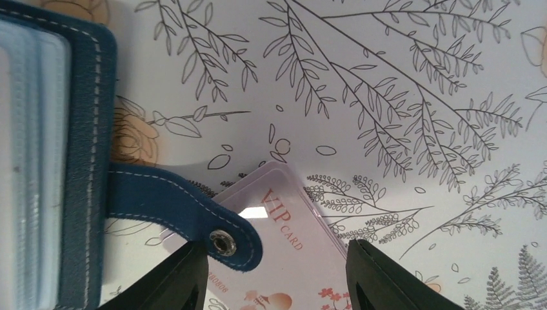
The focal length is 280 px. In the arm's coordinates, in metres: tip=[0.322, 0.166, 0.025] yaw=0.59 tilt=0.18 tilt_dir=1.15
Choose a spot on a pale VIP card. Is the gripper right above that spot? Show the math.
Pale VIP card: at (297, 279)
Going straight down, the gripper lands at: (274, 230)
Offset right in the image ≈ 0.010 m
Offset up in the image ≈ -0.027 m
Image right, in the arm's axes = (cos(yaw), sin(yaw)) = (cos(0.59), sin(0.59)) = (0.831, 0.556)
Image up, in the arm's axes = (-sin(yaw), cos(yaw)) = (-0.556, 0.831)
Move = offset right × image right + offset up × image up = 0.010 × (0.831, 0.556) + (-0.027) × (-0.556, 0.831) = (0.023, -0.017) m
New position = tip + move = (0.322, 0.166) + (0.023, -0.017) = (0.345, 0.149) m
Distance to move = √(0.023² + (-0.017)²) = 0.029 m
Lined up (within 0.02 m)? 0.029 ≥ 0.02, so no
